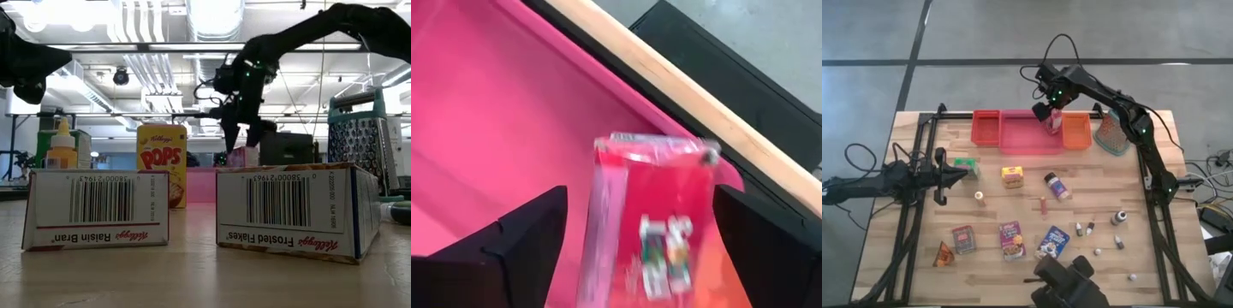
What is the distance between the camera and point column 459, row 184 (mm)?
228
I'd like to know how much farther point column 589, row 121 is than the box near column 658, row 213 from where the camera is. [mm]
123
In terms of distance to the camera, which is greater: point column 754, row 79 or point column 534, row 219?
point column 754, row 79
